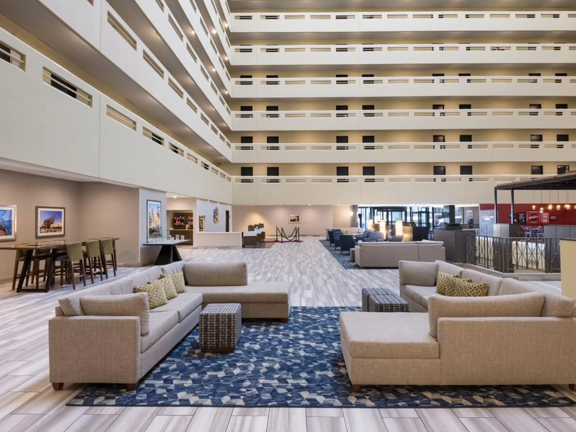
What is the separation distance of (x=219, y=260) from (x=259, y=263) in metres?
1.62

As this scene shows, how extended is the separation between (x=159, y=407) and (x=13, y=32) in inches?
336

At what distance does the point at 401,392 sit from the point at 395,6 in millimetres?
24879

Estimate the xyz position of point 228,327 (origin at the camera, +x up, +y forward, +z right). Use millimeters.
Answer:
(-1216, 3675, -649)

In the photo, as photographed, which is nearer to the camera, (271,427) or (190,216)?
(271,427)

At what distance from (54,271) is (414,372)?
7.48m

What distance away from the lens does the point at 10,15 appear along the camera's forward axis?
21.3 feet

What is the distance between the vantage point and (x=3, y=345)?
3952 mm

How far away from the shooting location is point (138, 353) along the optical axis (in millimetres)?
2862

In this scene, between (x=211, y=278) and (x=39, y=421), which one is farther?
(x=211, y=278)

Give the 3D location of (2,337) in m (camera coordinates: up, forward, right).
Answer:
(-1.53, 4.23, -3.60)

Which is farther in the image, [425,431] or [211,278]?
[211,278]

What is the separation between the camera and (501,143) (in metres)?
21.0

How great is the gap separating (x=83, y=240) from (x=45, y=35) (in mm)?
5657

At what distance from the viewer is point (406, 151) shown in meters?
21.2

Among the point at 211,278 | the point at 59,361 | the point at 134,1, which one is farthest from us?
the point at 134,1

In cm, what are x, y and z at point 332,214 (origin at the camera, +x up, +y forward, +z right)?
(9, 2480, 328)

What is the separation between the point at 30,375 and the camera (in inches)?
125

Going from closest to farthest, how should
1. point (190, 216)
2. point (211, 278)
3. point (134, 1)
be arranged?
point (211, 278) < point (134, 1) < point (190, 216)

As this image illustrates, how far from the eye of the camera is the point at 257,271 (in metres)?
9.26

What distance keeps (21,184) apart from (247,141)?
15.7 metres

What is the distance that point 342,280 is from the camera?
8.02m

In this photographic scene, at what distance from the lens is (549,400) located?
2.69 m
